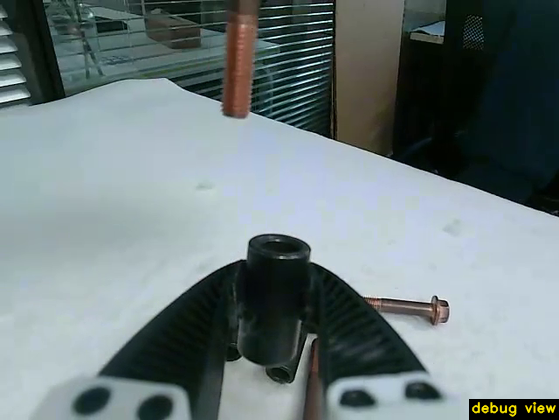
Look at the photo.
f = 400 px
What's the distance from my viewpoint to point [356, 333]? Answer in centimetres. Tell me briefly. Depth: 9.6 cm.
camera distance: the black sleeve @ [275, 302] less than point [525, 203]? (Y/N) Y.
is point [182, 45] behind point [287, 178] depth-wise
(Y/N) Y.
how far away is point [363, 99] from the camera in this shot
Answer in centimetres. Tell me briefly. Looks like 91.4 cm.
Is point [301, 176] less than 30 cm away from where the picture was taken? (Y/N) N.
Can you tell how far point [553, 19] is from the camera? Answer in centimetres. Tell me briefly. 31.9 cm from the camera.
